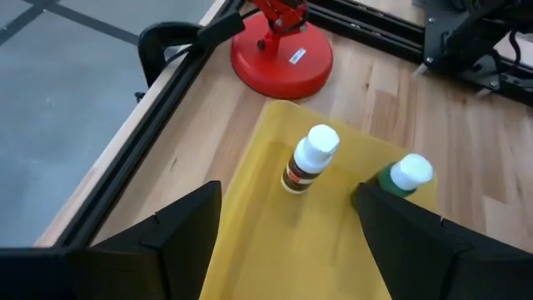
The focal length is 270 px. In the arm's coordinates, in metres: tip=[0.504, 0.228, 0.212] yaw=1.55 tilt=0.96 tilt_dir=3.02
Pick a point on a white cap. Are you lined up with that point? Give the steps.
White cap: at (411, 171)
Where the gripper would land if it went straight down: (254, 280)
Error right in the image ~ 0.122 m
Error up in the image ~ 0.069 m
Image right, in the arm's axes = (cos(yaw), sin(yaw)) = (cos(1.55), sin(1.55)) = (0.021, 1.000)
Image up, in the arm's axes = (-sin(yaw), cos(yaw)) = (-1.000, 0.021)
Move = error right * image right + error up * image up = 0.122 * (0.021, 1.000) + 0.069 * (-1.000, 0.021) = (-0.066, 0.123) m
Target = tip + move = (0.504, 0.228) + (-0.066, 0.123) = (0.438, 0.351) m
Distance to move = sqrt((-0.066)**2 + 0.123**2) = 0.140 m
Lined up (within 0.02 m)? 0.140 >= 0.02, so no
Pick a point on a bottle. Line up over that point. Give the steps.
Bottle: at (317, 146)
Where the gripper would land if it went straight down: (254, 280)
Error right in the image ~ 0.040 m
Error up in the image ~ 0.083 m
Image right, in the arm's axes = (cos(yaw), sin(yaw)) = (cos(1.55), sin(1.55)) = (0.021, 1.000)
Image up, in the arm's axes = (-sin(yaw), cos(yaw)) = (-1.000, 0.021)
Move = error right * image right + error up * image up = 0.040 * (0.021, 1.000) + 0.083 * (-1.000, 0.021) = (-0.082, 0.042) m
Target = tip + move = (0.504, 0.228) + (-0.082, 0.042) = (0.422, 0.270) m
Distance to move = sqrt((-0.082)**2 + 0.042**2) = 0.092 m
Lined up before moving (within 0.02 m)? 0.092 >= 0.02, so no
